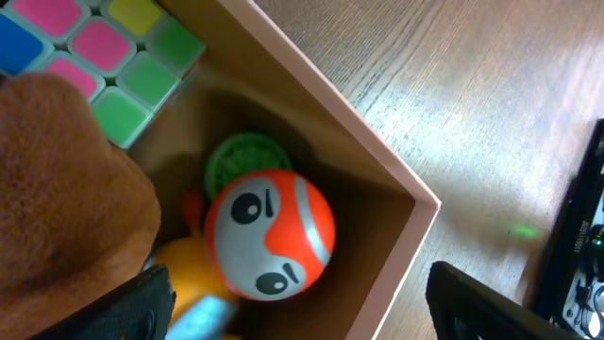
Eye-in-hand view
Seen from the gripper's frame, the fingertips reach the brown plush by moving 72 mm to the left, 18 mm up and 13 mm forward.
